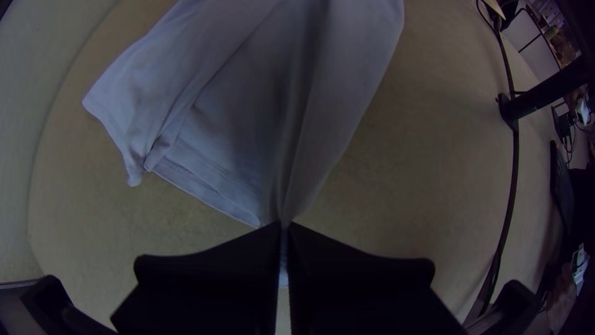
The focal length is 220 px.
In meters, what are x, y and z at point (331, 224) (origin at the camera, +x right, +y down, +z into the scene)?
(0.037, 0.043, 0.162)

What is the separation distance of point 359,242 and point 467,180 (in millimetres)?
132

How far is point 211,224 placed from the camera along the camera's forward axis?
0.17 metres

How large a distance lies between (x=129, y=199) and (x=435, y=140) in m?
0.31

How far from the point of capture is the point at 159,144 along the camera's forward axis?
6.99 inches

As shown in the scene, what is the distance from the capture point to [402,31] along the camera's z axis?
0.18 metres

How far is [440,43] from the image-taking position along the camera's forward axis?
0.18 metres

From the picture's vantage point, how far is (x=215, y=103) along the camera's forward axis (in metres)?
0.18

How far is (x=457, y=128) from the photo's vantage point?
0.542ft

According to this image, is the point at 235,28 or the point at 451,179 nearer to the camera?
the point at 451,179

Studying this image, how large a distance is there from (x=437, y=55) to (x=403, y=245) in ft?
0.72

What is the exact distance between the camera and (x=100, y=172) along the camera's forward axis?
0.616 ft

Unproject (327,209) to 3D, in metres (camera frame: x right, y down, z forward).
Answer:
(0.034, 0.031, 0.164)

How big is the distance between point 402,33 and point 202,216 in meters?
0.29

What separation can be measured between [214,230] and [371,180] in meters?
0.14

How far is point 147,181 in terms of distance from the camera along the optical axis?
7.10 inches

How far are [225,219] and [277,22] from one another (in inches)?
7.81

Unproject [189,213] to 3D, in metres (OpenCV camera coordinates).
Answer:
(-0.082, 0.038, 0.172)

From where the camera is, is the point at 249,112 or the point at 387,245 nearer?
the point at 387,245

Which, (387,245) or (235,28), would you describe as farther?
(235,28)

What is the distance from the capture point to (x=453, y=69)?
17.5 cm
